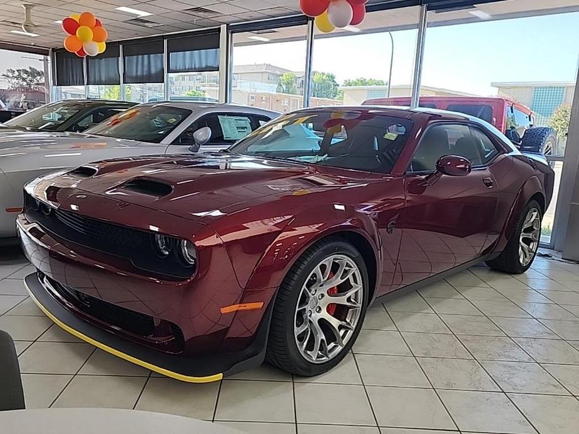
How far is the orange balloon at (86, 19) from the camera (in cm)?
779.7
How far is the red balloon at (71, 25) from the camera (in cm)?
782.8
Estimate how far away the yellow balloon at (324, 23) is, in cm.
596.5
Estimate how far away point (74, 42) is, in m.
7.988
